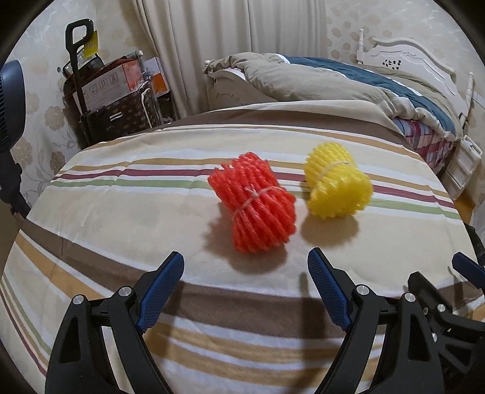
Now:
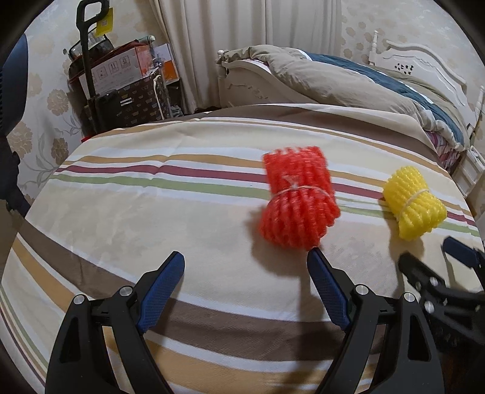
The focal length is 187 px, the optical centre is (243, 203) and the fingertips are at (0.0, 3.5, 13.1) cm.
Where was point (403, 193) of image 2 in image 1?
[316, 168]
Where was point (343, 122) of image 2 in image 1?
[288, 116]
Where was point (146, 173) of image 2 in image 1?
[114, 176]
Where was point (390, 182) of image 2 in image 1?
[306, 159]
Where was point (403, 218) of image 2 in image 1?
[316, 189]
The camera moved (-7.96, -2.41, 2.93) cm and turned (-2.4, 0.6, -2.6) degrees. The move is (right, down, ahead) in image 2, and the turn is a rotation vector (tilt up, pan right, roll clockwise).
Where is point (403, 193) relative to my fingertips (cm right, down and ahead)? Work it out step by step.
Match in image 1: (316, 168)
Lens distortion: too large to triangulate
Depth by eye ≈ 12.0 cm
Right of the camera ≈ 14.2 cm
Down from the camera ≈ -0.9 cm
Offset = (right, down, depth) − fingertips = (14.2, -0.9, 12.0) − (0.0, 3.5, 13.1) = (14.2, -4.4, -1.1) cm
Would the fingertips close on that exact spot? no
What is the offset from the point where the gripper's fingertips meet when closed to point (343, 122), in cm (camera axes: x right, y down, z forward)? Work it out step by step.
Match in image 1: (288, 116)
Lens distortion: too large to triangulate
Depth by eye ≈ 23.5 cm
Right of the camera ≈ 15.3 cm
Down from the camera ≈ -12.3 cm
Offset = (right, down, depth) − fingertips = (15.3, -12.3, 23.5) − (0.0, 3.5, 13.1) = (15.3, -15.8, 10.4) cm
Would the fingertips close on that exact spot? no
